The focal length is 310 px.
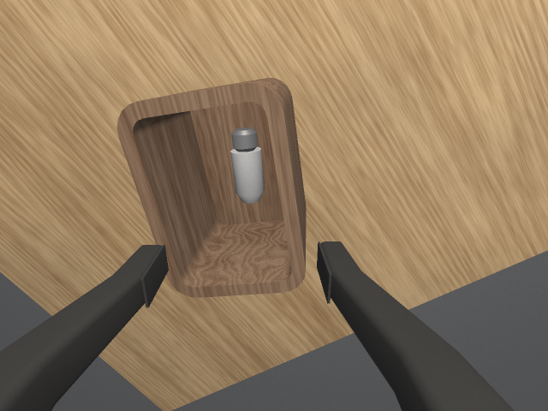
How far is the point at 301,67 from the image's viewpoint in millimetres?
198

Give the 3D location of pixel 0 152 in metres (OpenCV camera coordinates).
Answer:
(-0.215, -0.041, 0.244)

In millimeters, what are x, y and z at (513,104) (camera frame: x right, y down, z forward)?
(150, -64, 194)

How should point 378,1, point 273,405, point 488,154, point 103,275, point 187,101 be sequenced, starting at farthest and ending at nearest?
1. point 273,405
2. point 103,275
3. point 488,154
4. point 378,1
5. point 187,101

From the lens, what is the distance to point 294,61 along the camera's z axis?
197 mm

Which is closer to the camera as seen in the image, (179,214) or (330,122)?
(179,214)

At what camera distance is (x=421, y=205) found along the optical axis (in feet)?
0.74

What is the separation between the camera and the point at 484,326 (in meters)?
1.41

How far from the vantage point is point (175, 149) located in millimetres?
185

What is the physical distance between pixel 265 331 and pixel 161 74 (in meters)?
0.23

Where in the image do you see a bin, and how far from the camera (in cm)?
[203,189], 22.3 cm

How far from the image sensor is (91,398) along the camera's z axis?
1.92 meters

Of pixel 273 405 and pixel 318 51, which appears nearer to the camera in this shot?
pixel 318 51

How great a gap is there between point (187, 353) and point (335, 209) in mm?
213

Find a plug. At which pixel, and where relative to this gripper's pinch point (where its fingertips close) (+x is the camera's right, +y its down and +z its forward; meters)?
(247, 165), offset (-0.005, -0.047, 0.078)

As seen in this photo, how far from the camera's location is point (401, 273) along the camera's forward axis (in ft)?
0.83

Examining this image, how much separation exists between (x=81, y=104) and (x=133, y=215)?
0.09m

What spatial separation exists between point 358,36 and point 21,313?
216.8cm

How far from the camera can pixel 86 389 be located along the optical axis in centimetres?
189.0
